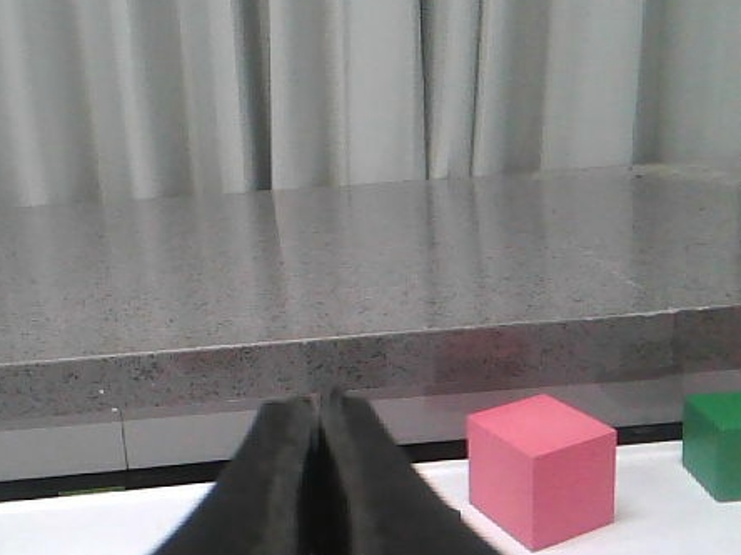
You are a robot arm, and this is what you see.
A grasp on the pink cube requires a jaw opening of about 8.2 cm.
